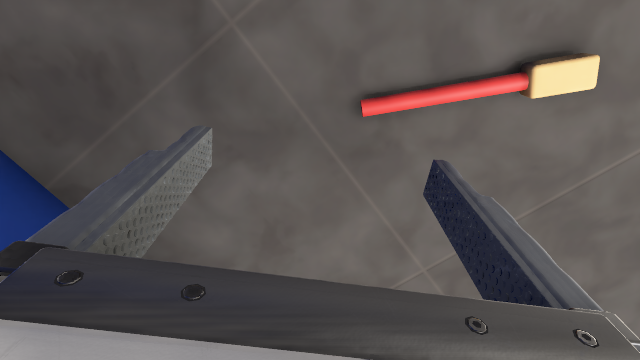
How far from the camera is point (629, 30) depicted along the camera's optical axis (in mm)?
231

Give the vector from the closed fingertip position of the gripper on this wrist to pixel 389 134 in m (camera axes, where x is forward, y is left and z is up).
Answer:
(0.052, -0.050, 0.023)

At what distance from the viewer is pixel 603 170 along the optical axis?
0.891 ft

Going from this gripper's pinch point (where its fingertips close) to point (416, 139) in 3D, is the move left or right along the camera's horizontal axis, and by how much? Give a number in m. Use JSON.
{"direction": "right", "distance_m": 0.071}

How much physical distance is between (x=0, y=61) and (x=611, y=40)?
1.353 ft

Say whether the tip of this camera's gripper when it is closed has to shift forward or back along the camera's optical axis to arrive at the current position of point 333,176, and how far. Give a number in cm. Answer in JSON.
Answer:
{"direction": "forward", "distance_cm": 6.6}

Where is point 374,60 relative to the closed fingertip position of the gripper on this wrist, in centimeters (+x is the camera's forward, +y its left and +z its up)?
(3.1, -3.6, 7.1)

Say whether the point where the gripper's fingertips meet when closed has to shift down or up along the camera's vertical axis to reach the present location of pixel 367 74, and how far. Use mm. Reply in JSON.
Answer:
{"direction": "up", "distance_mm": 62}

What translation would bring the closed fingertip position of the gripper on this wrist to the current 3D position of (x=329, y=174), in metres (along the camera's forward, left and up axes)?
(0.065, -0.006, -0.006)

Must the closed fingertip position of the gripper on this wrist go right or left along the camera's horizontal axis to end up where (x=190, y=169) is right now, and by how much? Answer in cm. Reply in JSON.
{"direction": "left", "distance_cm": 6.4}

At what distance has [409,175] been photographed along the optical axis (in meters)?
0.273

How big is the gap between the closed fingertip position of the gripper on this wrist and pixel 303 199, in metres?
0.080

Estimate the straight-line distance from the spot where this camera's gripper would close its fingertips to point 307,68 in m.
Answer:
0.074

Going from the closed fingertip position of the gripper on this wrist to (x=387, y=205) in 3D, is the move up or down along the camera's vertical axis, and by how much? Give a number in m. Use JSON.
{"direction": "down", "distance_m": 0.031}

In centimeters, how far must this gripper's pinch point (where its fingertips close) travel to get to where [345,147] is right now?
6.1

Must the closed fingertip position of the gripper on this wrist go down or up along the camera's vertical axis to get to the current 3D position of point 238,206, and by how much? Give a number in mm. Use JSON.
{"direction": "down", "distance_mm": 32}

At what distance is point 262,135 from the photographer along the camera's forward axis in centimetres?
26.0

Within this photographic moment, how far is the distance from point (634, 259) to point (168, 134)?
15.85 inches

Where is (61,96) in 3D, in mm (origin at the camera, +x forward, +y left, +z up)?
(249, 184, 59)

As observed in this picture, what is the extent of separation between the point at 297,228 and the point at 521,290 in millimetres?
199
